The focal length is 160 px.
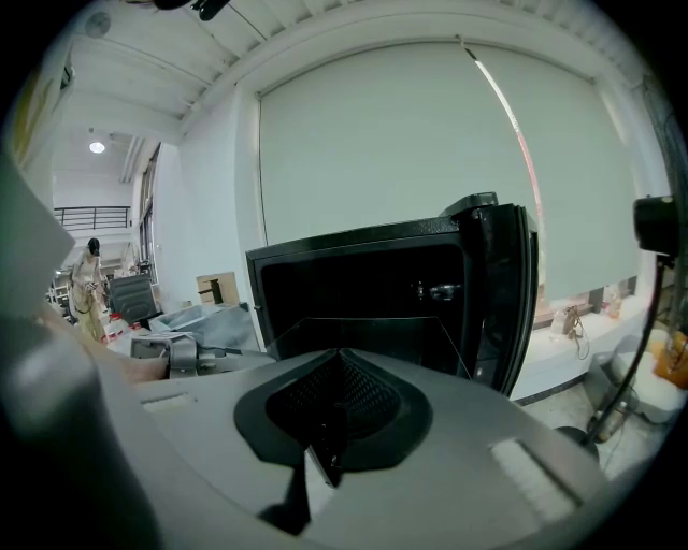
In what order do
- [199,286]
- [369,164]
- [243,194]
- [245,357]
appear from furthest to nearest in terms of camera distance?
[199,286] → [243,194] → [369,164] → [245,357]

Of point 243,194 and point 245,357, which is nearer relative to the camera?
point 245,357

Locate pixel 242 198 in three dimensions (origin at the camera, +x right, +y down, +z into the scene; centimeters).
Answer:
(-64.4, -47.2, 87.9)

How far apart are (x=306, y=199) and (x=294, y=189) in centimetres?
12.0

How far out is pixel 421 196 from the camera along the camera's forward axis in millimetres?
707

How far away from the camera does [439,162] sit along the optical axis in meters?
0.647

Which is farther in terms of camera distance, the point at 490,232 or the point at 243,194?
the point at 243,194

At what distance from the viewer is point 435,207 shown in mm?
696

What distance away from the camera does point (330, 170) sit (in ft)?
2.698

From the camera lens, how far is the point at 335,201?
844mm

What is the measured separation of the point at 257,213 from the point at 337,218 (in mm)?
584

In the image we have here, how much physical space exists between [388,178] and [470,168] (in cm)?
42.6

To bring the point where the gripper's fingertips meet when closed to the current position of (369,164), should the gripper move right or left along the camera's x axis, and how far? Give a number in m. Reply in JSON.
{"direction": "right", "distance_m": 0.139}

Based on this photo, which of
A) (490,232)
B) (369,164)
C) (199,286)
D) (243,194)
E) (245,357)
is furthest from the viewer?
(199,286)

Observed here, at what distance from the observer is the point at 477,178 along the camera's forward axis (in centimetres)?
60.0

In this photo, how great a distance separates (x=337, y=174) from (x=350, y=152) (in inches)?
5.89

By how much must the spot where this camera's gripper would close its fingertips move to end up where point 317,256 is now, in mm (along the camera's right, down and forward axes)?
(-30, -76, 117)

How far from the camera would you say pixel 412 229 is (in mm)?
180

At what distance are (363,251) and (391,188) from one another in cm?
70.5

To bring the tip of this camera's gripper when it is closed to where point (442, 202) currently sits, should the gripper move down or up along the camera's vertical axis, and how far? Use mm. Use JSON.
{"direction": "up", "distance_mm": 392}

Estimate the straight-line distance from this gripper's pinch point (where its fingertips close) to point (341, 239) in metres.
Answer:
0.141

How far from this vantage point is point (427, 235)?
0.575ft

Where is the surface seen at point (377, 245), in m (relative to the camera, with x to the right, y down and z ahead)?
(0.042, -0.033, 0.196)

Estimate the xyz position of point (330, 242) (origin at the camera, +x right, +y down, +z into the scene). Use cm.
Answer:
(-1.8, -4.1, 21.5)

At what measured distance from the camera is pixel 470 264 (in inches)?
6.34

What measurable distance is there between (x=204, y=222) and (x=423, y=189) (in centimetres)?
143.5
